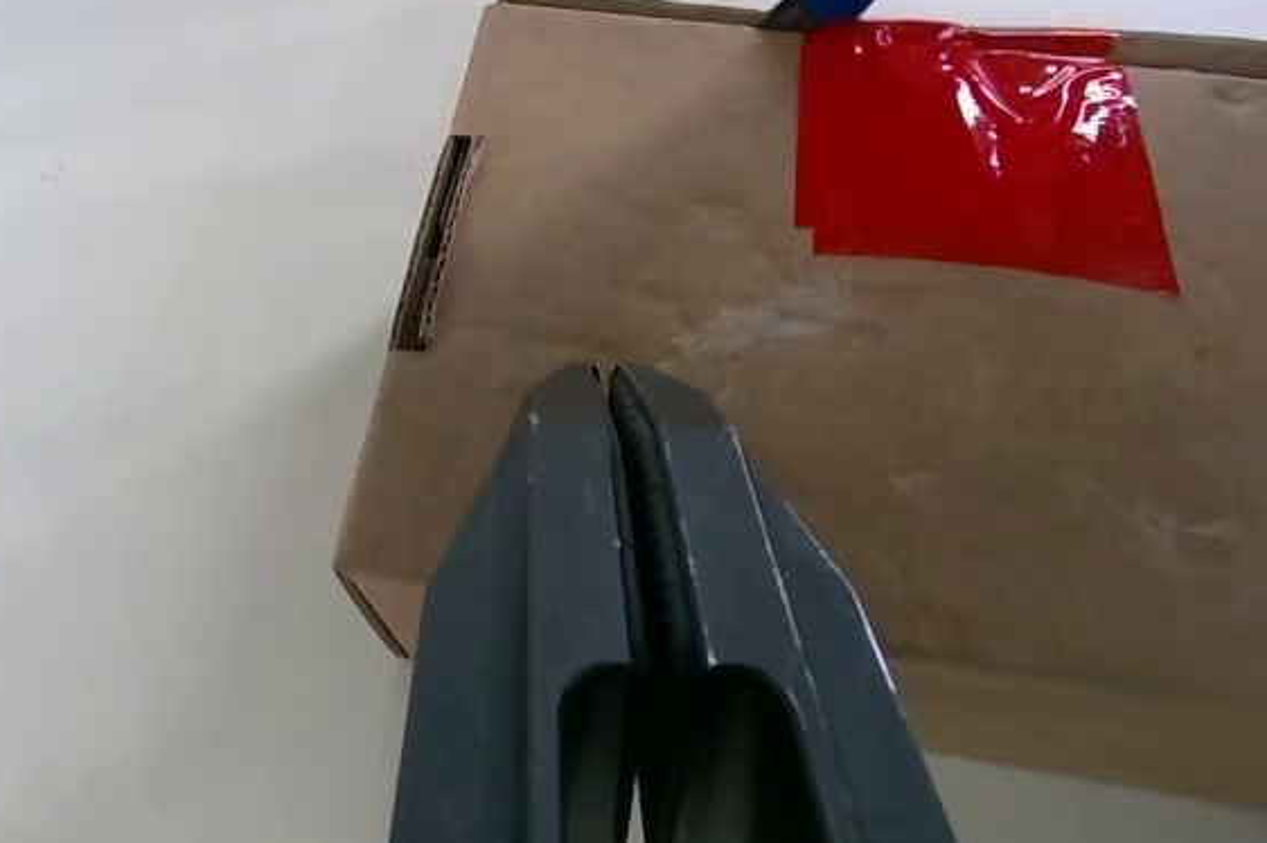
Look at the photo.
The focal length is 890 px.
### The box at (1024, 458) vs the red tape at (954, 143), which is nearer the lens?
the box

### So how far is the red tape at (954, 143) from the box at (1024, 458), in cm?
4.6 centimetres

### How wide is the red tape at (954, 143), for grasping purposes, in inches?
1.8 inches

